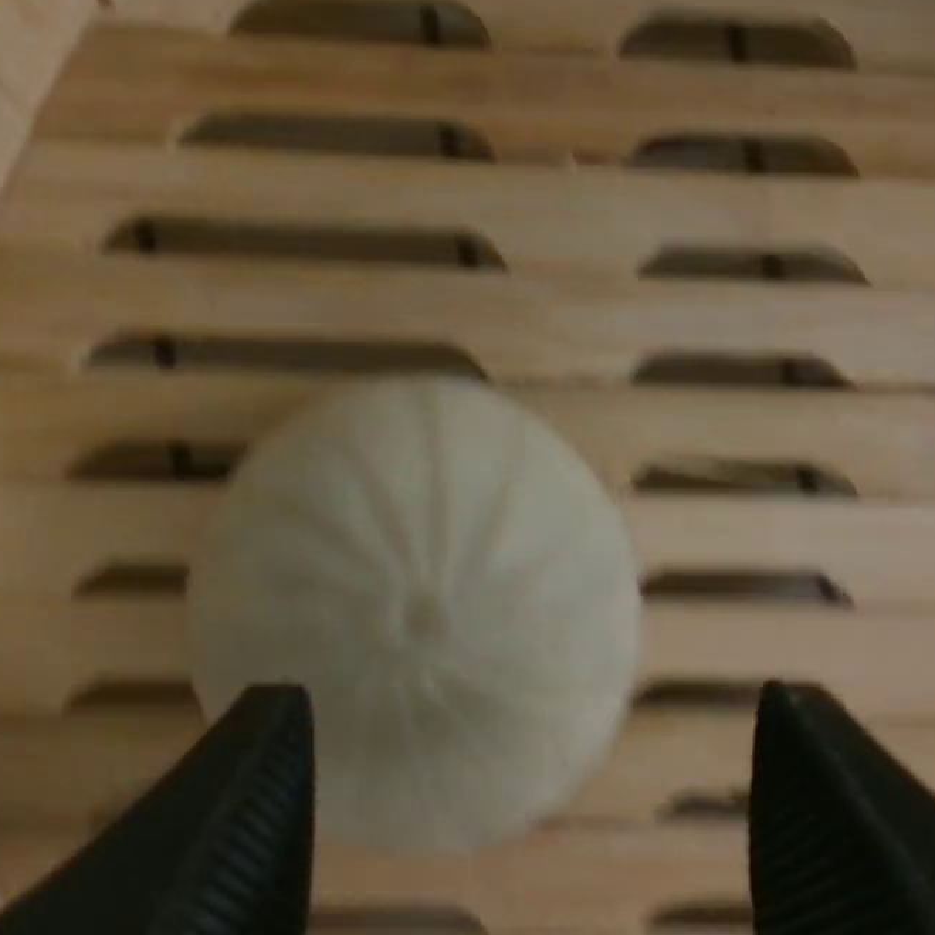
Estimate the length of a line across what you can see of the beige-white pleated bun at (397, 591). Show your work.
True size ≈ 5.4 cm
Edges: (258, 441), (578, 788)
Apparent size = √((578 - 258)² + (788 - 441)²) = 472 px
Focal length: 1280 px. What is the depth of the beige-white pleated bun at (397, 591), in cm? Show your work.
Distance from the camera = focal length × true size / apparent size = 1280 × 5.4 / 472 = 14.6 cm
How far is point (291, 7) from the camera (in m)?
0.176
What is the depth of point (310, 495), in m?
0.141
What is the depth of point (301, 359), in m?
0.175
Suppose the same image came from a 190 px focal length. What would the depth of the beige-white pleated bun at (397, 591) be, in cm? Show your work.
Distance from the camera = focal length × true size / apparent size = 190 × 5.4 / 472 = 2.2 cm
